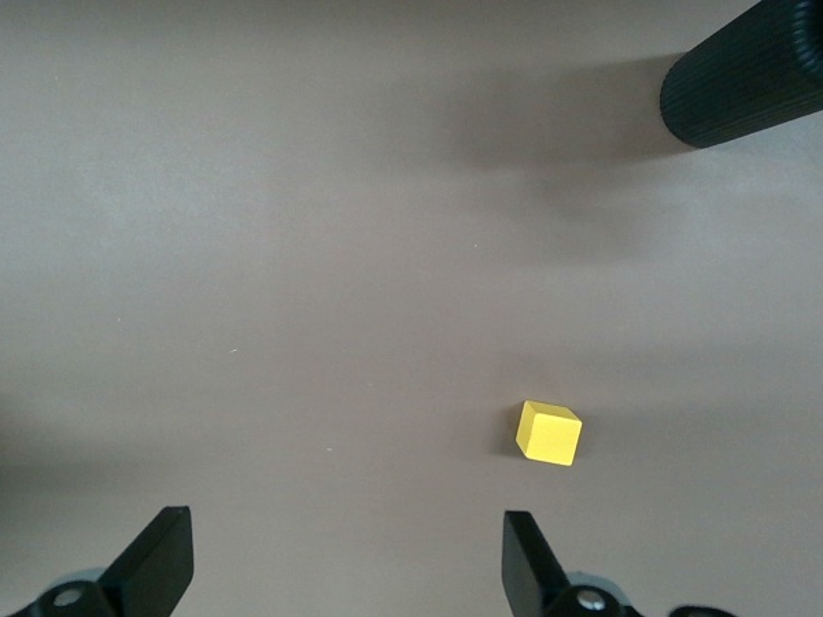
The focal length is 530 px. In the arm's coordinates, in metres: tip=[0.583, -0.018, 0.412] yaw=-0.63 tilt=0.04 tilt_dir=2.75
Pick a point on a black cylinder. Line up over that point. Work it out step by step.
Black cylinder: at (755, 78)
Going straight down, the gripper lands at: (387, 339)
Offset right in the picture ≈ 0.283 m
Offset up in the picture ≈ 0.214 m
Picture right, in the arm's axes = (cos(yaw), sin(yaw)) = (cos(-0.63), sin(-0.63)) = (0.808, -0.589)
Picture up, in the arm's axes = (-sin(yaw), cos(yaw)) = (0.589, 0.808)
Move = offset right × picture right + offset up × picture up = 0.283 × (0.808, -0.589) + 0.214 × (0.589, 0.808) = (0.355, 0.006) m
Target = tip + move = (0.583, -0.018) + (0.355, 0.006) = (0.938, -0.012) m
Distance to move = √(0.355² + 0.006²) = 0.355 m
Lined up already (within 0.02 m)? 0.355 ≥ 0.02, so no
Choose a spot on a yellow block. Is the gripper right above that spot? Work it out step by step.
Yellow block: at (546, 438)
Going straight down, the gripper lands at: (387, 339)
Offset right in the picture ≈ 0.161 m
Offset up in the picture ≈ -0.097 m
Picture right, in the arm's axes = (cos(yaw), sin(yaw)) = (cos(-0.63), sin(-0.63)) = (0.808, -0.589)
Picture up, in the arm's axes = (-sin(yaw), cos(yaw)) = (0.589, 0.808)
Move = offset right × picture right + offset up × picture up = 0.161 × (0.808, -0.589) + (-0.097) × (0.589, 0.808) = (0.073, -0.173) m
Target = tip + move = (0.583, -0.018) + (0.073, -0.173) = (0.656, -0.191) m
Distance to move = √(0.073² + (-0.173)²) = 0.188 m
Lined up (within 0.02 m)? 0.188 ≥ 0.02, so no
